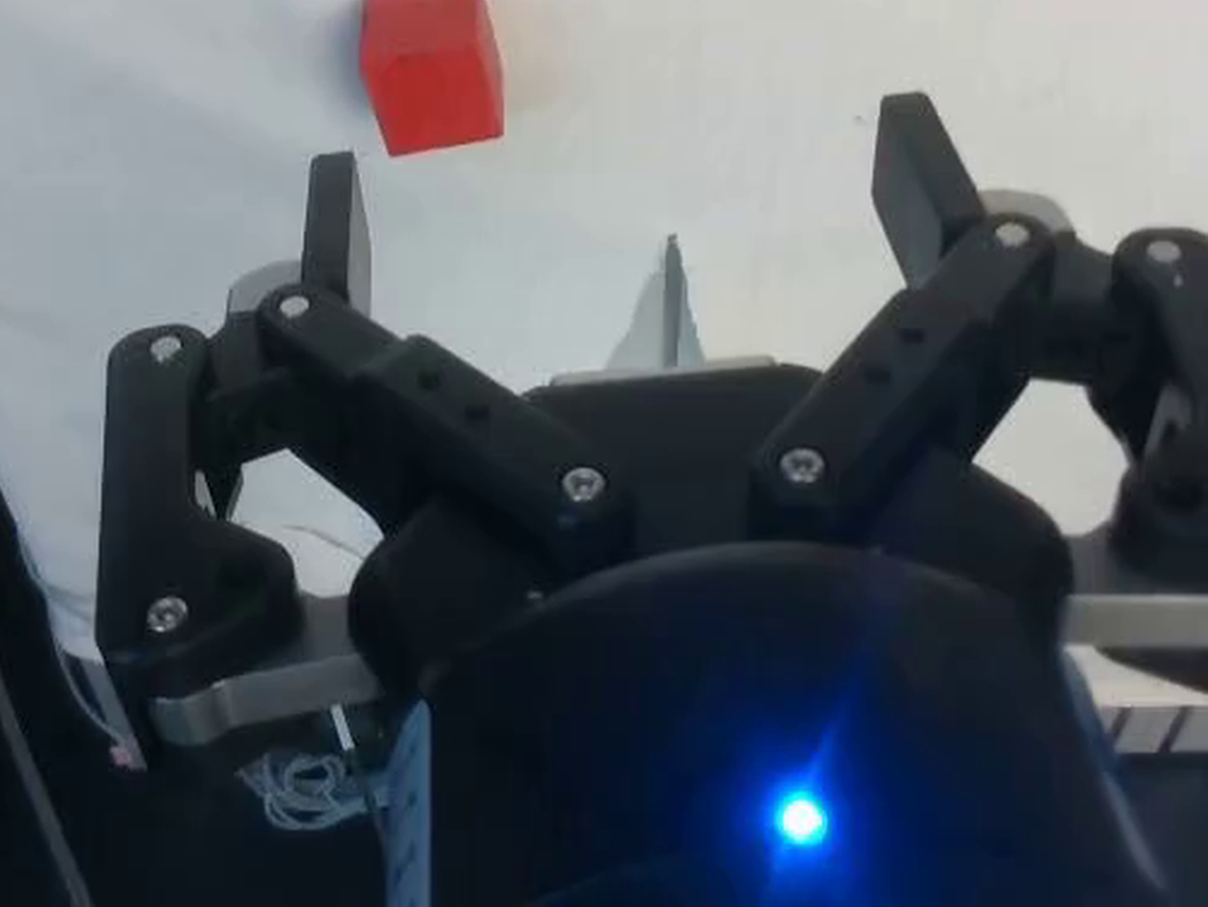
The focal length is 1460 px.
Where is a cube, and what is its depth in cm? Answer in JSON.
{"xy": [432, 66], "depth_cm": 57.5}
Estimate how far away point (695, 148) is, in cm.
66.3
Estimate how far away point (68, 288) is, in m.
0.736
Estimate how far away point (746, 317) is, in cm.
73.7
